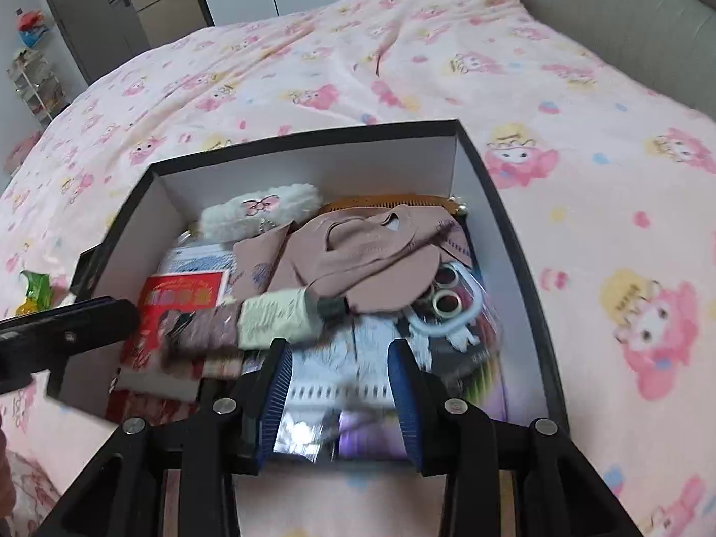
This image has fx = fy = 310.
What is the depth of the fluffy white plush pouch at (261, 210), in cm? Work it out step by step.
Real size ~ 11.0 cm
Endpoints: (196, 231), (319, 193)
Size in pixels = sqrt((319 - 196)**2 + (231 - 193)**2) = 129 px
Depth = focal length * real size / size in pixels = 310 * 11.0 / 129 = 26.4 cm
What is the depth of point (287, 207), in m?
0.26
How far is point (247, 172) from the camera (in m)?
0.27
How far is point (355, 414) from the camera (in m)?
0.16
